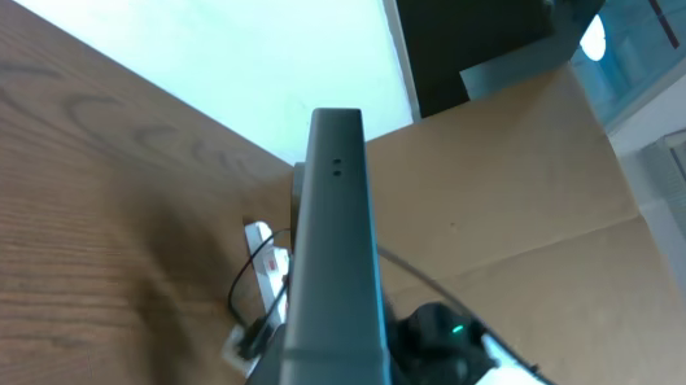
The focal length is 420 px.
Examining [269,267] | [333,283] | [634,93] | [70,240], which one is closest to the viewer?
[333,283]

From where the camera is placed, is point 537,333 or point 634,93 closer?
point 537,333

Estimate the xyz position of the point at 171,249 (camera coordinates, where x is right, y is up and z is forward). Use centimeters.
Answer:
(-22.0, -7.3, 53.8)

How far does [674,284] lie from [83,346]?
1.099 m

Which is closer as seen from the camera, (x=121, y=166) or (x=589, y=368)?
(x=121, y=166)

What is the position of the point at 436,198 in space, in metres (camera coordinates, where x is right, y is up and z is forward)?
(0.240, -0.017, 1.091)

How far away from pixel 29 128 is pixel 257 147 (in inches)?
23.72

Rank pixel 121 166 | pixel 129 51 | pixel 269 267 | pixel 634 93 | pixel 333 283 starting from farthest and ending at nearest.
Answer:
pixel 634 93 > pixel 269 267 > pixel 129 51 > pixel 121 166 > pixel 333 283

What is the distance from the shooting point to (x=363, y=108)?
983 millimetres

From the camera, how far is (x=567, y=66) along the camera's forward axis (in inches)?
41.75

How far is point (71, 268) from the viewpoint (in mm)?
383

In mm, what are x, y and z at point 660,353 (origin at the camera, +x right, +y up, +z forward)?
(681, -345, 896)

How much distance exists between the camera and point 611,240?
0.960 meters

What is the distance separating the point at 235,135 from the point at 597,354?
0.921m

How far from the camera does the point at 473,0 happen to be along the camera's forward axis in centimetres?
82.3

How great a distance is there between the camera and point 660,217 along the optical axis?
3003 millimetres

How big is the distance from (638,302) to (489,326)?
12.68 inches

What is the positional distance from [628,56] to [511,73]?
7.865 feet

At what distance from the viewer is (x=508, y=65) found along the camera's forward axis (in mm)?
1100

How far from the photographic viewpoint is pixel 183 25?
540 millimetres

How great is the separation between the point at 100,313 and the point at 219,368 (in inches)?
8.07

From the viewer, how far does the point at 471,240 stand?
104.4cm

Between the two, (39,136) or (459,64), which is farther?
(459,64)
